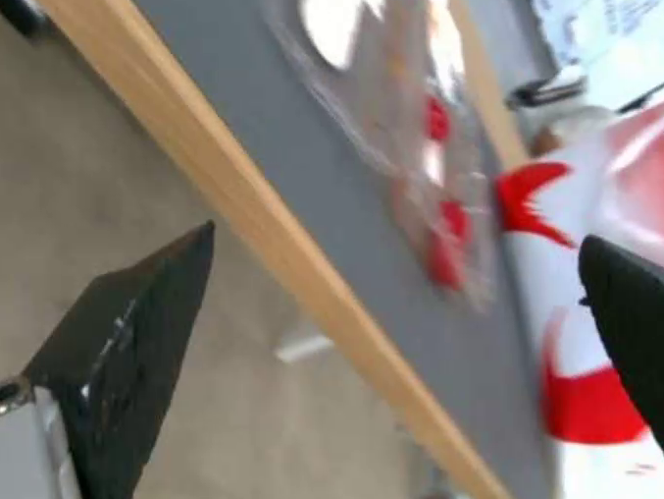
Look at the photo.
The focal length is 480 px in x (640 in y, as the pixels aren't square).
Operator: Depth reading at the point at <247, 310>?
Robot: 1269 mm
Operator: The point at <288, 367> and the point at <191, 374>: distance?
Robot: 321 mm
Operator: I want to know how far the point at <41, 423> is from the camera.
Robot: 72 mm
Operator: If you stretched a string from the point at <247, 310> straight to the point at <235, 175>, how long would it be?
Robot: 1096 mm
Operator: I want to know how far the point at <288, 367> is from the camera.
Robot: 1328 mm
Operator: quick q: the point at <191, 374> under 600 mm from the cam?
Robot: nope
Operator: Which one is more in the foreground, the point at <624, 330> or the point at <228, 164>?
Robot: the point at <624, 330>
